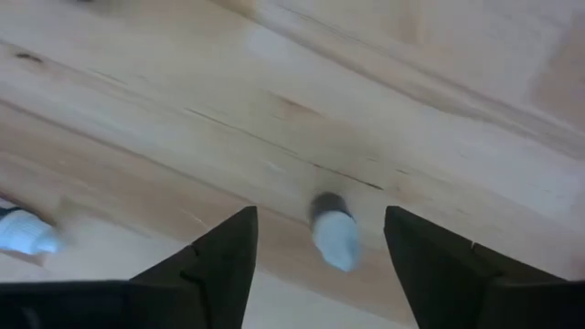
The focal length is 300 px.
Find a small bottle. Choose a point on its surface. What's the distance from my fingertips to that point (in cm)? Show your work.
Where the fingertips would meet: pixel (322, 217), depth ≈ 10.9 cm
Small bottle: pixel (29, 237), depth ≈ 13.7 cm
Forward = object depth - fingertip depth = 13.7 - 10.9 = 2.8 cm
Right of the fingertips ≈ -13.3 cm
Down from the fingertips ≈ 1.4 cm
Straight-line distance = √(forward² + right² + down²) = √(2.8² + (-13.3)² + 1.4²) = 13.7 cm
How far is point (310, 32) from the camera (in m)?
0.131
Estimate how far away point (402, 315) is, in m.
0.165
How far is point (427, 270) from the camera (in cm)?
7.9
